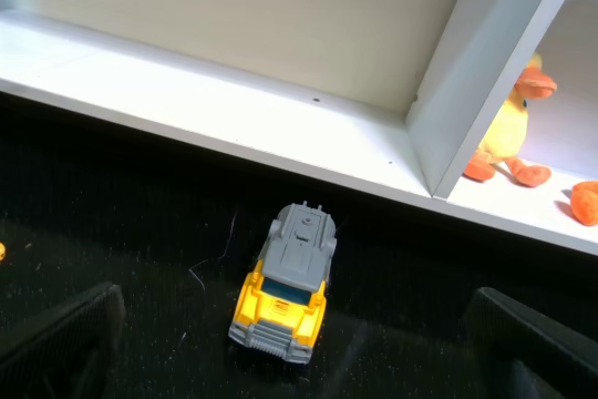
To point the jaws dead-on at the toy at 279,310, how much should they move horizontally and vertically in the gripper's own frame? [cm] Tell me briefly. You'd move 0.3 cm left and 8.7 cm down.
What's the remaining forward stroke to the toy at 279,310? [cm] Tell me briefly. I'd say 9.9 cm.
